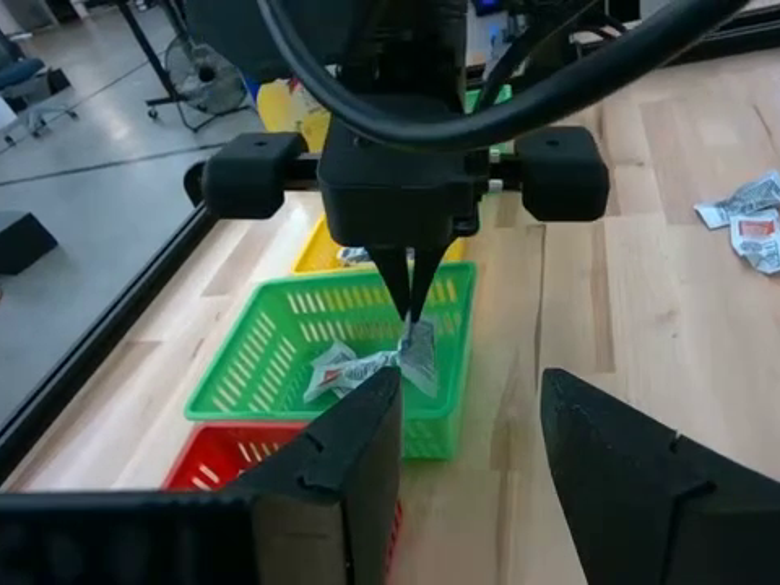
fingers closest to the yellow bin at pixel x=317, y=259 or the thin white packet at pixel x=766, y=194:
the yellow bin
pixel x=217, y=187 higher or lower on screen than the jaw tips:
higher
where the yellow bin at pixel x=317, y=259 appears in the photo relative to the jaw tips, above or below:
above
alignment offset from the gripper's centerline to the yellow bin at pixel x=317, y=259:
9.3 cm to the left / 5.3 cm down
